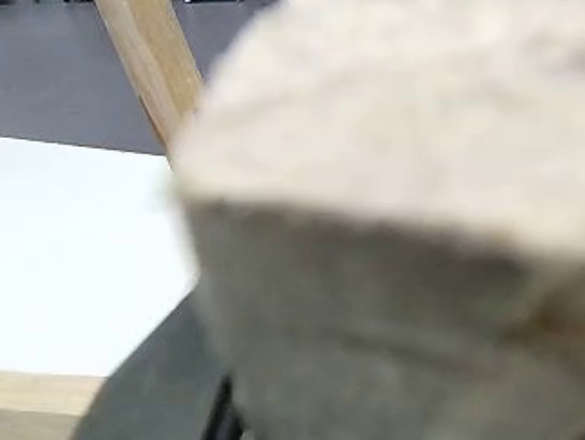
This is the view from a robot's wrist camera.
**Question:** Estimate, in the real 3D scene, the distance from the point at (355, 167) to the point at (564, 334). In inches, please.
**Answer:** 0.9

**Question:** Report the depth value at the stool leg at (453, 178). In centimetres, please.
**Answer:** 4.3

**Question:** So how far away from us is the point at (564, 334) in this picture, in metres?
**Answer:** 0.044

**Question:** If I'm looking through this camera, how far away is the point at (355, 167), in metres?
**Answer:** 0.045

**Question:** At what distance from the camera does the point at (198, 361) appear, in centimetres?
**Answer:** 6.6

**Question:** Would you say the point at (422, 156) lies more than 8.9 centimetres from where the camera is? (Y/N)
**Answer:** N

